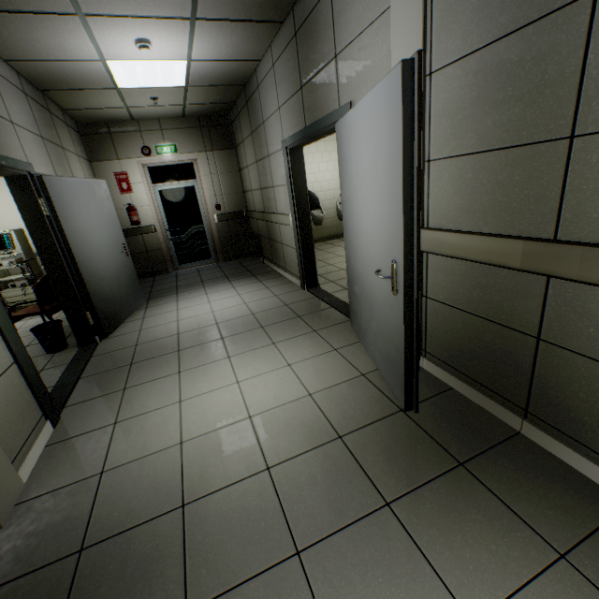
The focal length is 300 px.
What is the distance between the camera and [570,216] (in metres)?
1.35

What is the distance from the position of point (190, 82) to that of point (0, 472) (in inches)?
208

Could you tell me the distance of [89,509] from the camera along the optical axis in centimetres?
173

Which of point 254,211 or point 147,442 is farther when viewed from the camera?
point 254,211

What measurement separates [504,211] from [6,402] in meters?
3.32

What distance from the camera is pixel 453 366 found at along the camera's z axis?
2.25m

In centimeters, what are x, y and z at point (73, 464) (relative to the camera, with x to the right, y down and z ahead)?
(-156, 114, 206)

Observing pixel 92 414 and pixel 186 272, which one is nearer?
pixel 92 414

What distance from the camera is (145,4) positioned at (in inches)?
107

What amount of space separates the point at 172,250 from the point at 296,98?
5.07 metres

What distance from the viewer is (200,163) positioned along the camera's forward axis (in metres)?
6.94

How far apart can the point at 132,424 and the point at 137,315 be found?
2.79 m

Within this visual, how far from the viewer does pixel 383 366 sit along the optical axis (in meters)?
2.41

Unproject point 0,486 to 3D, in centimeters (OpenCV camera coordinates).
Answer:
(-175, 109, 175)

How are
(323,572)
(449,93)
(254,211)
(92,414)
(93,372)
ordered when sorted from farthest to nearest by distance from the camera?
(254,211)
(93,372)
(92,414)
(449,93)
(323,572)

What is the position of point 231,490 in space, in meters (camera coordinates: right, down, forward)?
(-0.39, 1.10, 1.73)

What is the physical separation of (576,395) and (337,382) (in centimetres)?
150

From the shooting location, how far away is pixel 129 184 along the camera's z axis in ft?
21.5

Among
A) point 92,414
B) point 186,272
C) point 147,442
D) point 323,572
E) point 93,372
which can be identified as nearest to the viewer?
point 323,572

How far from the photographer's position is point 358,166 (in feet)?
7.29

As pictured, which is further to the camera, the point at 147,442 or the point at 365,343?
the point at 365,343

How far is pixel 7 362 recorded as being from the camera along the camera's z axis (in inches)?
84.2

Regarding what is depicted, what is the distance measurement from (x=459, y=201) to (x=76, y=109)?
645 centimetres
